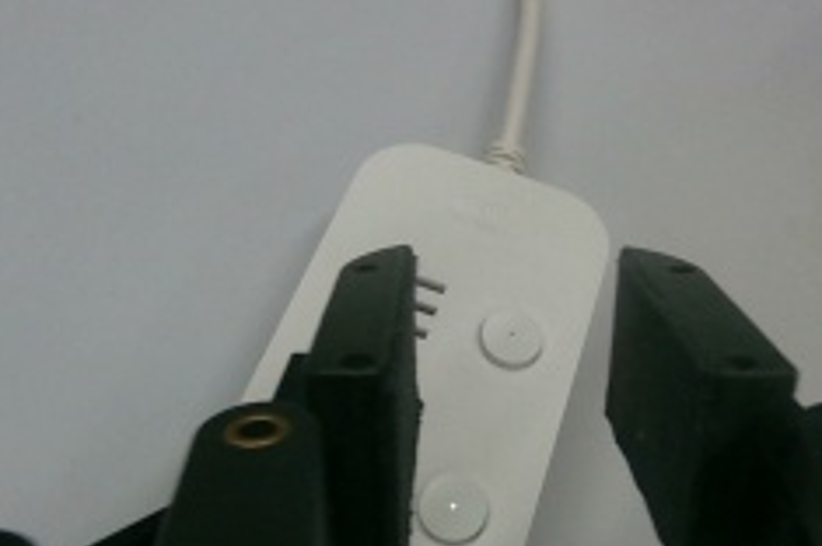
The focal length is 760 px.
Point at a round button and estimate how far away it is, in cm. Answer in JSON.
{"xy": [452, 505], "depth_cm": 15.9}
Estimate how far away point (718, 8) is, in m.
0.281
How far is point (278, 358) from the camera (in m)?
0.169
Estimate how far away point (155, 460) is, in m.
0.187
